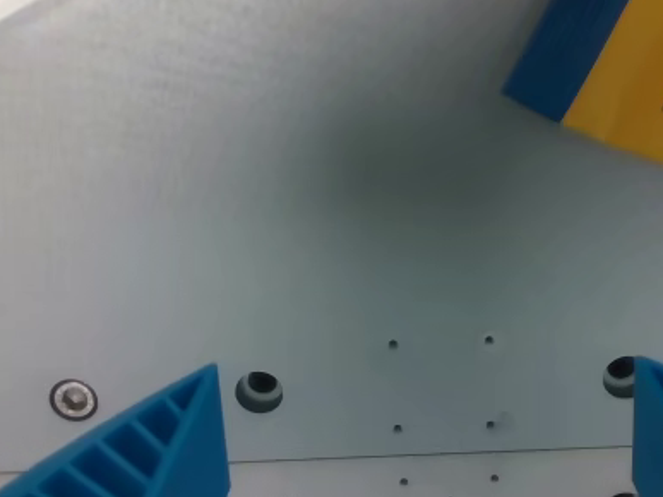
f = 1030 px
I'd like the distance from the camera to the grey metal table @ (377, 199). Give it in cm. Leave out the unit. 45.3
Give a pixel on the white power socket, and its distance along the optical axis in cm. White power socket not found.
